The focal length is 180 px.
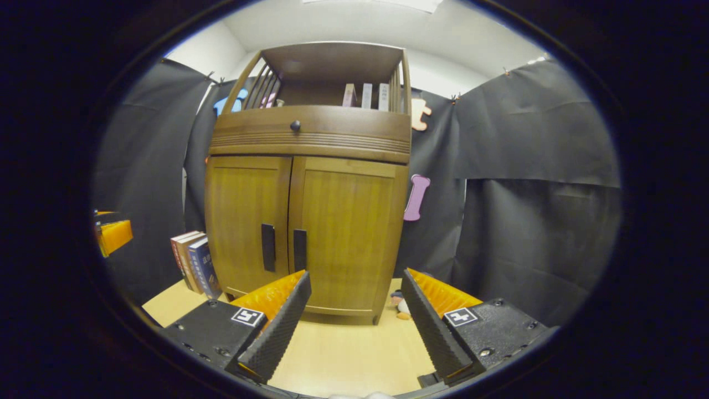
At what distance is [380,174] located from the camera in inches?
16.11

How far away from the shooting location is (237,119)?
0.367 m

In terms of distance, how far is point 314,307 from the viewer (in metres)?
0.468

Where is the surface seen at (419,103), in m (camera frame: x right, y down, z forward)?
(0.431, -0.769, 0.964)

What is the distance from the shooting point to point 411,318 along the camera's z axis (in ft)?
1.748

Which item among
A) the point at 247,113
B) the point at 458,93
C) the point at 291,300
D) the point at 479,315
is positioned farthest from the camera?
the point at 458,93

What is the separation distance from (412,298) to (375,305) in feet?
1.504

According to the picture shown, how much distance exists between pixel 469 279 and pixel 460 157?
2.915 feet

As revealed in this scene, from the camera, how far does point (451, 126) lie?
1023 millimetres

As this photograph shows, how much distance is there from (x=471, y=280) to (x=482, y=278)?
0.107 m

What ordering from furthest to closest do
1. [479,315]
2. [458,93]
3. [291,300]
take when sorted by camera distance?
1. [458,93]
2. [291,300]
3. [479,315]

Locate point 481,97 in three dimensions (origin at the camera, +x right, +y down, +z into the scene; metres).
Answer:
(0.784, -0.752, 0.682)

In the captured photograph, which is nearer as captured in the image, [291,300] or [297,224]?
[291,300]

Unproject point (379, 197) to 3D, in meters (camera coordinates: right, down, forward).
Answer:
(0.058, -0.017, 0.418)

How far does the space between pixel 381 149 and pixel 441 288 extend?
373 mm

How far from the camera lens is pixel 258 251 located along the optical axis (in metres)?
0.427

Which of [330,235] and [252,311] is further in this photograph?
[330,235]

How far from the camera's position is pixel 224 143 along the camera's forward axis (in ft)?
1.210

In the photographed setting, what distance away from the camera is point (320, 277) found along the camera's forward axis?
1.467 ft

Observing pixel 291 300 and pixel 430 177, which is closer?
pixel 291 300

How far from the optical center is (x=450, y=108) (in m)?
1.001

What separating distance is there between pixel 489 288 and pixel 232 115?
1318mm

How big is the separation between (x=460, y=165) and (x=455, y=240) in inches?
22.94
